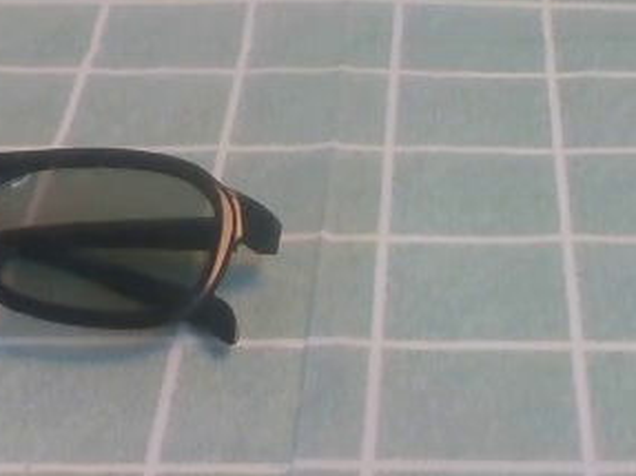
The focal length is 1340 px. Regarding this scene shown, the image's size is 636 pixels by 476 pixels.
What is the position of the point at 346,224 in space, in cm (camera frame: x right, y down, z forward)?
(0.8, -0.4, 37.2)

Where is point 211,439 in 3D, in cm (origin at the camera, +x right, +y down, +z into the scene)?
(-2.5, 4.7, 31.2)

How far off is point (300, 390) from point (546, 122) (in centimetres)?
13.1

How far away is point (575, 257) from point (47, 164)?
139mm

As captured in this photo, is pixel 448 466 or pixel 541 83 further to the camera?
pixel 541 83

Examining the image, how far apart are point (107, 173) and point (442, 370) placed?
0.099 meters

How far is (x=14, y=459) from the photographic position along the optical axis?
31.3 centimetres

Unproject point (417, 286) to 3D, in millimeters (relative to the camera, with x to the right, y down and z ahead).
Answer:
(26, 13, 349)

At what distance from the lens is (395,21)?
0.459 metres

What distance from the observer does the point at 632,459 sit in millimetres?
295

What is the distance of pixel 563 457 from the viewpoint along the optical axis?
29.8cm

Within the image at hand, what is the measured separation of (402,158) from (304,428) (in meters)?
0.111

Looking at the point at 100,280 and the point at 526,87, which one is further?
the point at 526,87

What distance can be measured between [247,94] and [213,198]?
0.099 meters

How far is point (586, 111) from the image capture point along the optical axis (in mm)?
406

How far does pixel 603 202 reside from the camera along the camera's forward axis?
370 mm

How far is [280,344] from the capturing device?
33.6cm

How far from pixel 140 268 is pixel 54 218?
0.027m

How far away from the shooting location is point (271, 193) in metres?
0.387

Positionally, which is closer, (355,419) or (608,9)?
(355,419)

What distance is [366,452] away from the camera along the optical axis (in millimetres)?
304
